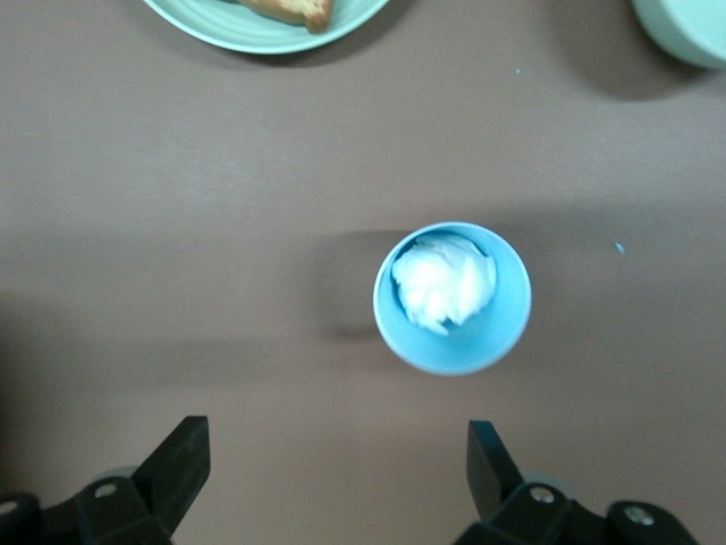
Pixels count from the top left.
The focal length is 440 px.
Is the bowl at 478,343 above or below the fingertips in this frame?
The bowl at 478,343 appears above the fingertips in the frame.
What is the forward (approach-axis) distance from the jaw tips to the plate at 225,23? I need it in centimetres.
About 11.7 cm.
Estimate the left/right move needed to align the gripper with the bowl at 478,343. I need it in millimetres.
Estimate: 72 mm to the right.
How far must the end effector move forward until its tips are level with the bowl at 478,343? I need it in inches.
Approximately 3.2 in.
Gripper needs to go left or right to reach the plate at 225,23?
Left, I think.
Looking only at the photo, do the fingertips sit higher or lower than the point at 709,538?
The fingertips are higher in the photo.
